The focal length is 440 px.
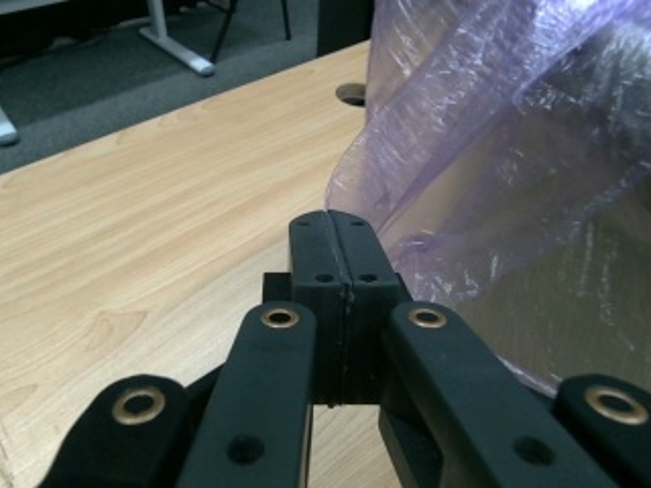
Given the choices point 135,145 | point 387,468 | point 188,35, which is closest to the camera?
point 387,468

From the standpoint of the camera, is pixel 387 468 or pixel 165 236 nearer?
pixel 387 468

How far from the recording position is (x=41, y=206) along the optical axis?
0.31 metres

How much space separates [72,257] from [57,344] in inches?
2.60

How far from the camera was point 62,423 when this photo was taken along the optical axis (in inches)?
8.17

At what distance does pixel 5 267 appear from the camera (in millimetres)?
267

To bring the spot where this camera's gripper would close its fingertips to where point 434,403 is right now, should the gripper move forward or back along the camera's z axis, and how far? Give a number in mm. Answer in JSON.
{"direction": "back", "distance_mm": 51}

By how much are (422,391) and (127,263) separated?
0.26 metres

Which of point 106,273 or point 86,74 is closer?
point 106,273

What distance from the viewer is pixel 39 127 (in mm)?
1437

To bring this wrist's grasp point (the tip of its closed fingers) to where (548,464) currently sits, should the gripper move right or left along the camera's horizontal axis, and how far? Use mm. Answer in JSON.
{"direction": "right", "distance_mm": 23}

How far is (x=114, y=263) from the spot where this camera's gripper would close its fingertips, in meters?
0.22

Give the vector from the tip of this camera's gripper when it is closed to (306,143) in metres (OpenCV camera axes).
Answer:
(-0.019, -0.091, 0.278)

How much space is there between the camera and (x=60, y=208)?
30.6 cm

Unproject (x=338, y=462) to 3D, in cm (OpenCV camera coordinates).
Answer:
(0.6, 10.5, 21.1)

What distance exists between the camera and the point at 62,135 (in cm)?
142.2

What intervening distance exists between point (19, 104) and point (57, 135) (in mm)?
270

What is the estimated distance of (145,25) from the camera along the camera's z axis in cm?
200.9

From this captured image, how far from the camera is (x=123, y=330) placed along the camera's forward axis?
0.807 feet

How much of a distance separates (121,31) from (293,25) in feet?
2.70

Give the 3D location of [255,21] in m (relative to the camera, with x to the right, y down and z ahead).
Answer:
(-0.351, -1.109, 2.170)

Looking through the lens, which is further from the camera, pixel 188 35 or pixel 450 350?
pixel 188 35

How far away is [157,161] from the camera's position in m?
0.35

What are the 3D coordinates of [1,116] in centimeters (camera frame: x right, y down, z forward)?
(-109.3, -42.9, 139.6)

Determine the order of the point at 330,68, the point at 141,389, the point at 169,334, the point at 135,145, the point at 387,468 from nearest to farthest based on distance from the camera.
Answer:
the point at 141,389
the point at 387,468
the point at 169,334
the point at 135,145
the point at 330,68

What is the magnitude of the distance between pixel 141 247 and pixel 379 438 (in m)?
0.19
